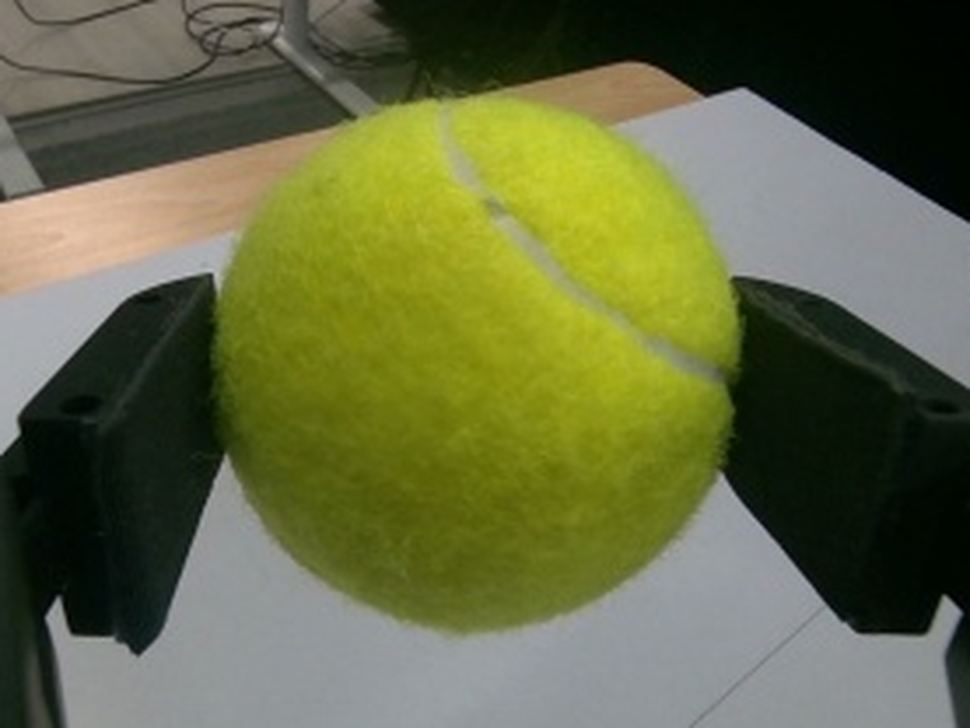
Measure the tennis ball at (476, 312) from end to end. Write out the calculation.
Real size ≈ 6.5 cm
Opposite edges: (476, 99), (476, 628)
Size in the image = 628 − 99 = 529 px
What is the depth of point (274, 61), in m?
2.012
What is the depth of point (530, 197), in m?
0.083
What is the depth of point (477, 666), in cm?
25.2
